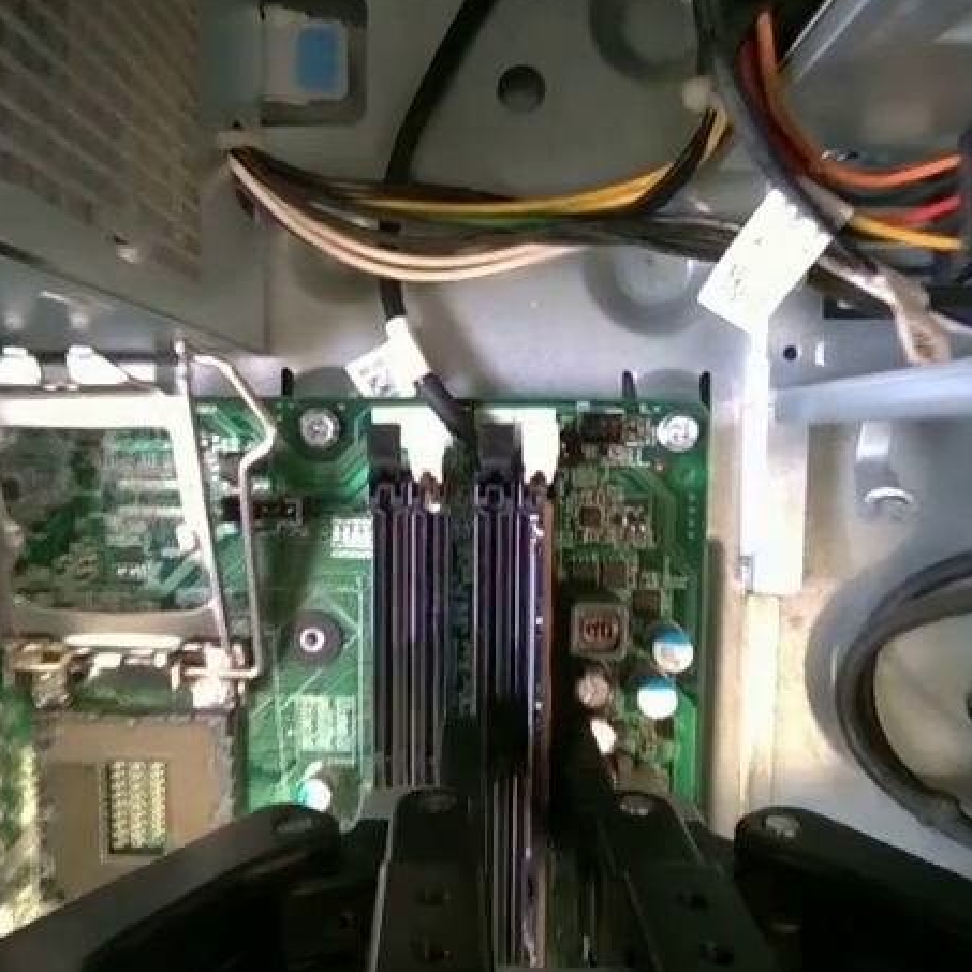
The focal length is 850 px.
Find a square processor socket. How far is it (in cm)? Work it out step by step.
Pixel: (131, 788)
Edge pixels: (46, 805), (230, 805)
Span in the image = 230 - 46 = 184 px
True span: about 4.0 cm
Depth = focal length * true span / span in the image = 850 * 4.0 / 184 = 18.5 cm
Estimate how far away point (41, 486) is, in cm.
17.4
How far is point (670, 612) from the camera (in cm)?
17.4
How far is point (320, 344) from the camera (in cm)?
18.1
